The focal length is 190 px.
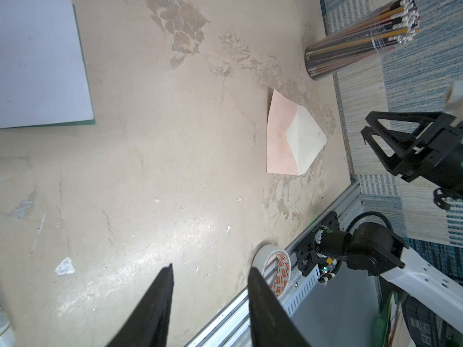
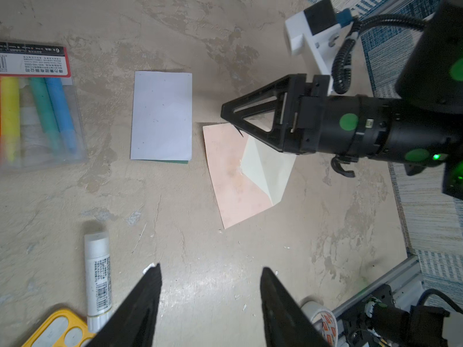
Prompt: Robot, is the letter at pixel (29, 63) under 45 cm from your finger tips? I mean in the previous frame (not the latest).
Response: Yes.

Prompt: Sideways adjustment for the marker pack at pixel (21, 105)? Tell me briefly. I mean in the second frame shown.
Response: Probably 20.4 cm left.

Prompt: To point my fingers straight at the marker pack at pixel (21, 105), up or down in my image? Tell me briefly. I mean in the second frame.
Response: Up.

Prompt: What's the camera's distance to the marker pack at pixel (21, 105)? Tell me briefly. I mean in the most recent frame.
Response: That's 21.4 cm.

